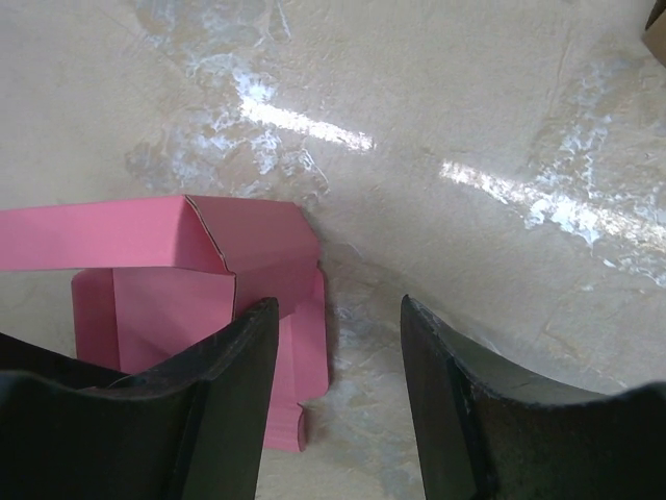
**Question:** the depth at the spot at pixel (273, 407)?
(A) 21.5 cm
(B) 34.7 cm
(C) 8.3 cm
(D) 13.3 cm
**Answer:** (A) 21.5 cm

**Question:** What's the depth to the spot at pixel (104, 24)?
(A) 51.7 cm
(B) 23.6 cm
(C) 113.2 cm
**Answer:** (B) 23.6 cm

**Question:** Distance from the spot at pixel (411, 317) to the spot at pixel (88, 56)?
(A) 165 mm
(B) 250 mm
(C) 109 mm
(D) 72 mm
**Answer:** (B) 250 mm

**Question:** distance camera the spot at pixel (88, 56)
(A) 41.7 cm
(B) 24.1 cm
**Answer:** (B) 24.1 cm

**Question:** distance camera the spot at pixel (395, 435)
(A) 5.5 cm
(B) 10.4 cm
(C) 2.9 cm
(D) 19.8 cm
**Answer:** (D) 19.8 cm

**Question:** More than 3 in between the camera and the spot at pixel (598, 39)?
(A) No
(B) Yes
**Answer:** (B) Yes

